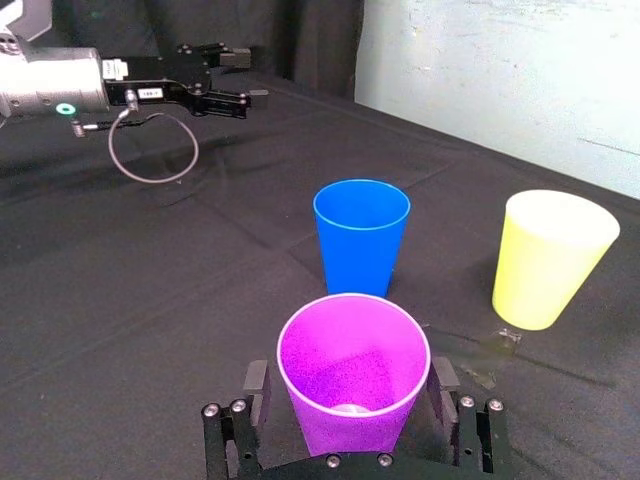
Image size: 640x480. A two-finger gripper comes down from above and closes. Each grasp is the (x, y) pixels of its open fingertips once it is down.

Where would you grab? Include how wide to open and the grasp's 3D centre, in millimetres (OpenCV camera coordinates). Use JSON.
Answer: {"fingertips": [[482, 229], [619, 274]], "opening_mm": 85, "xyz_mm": [147, 3, 260]}

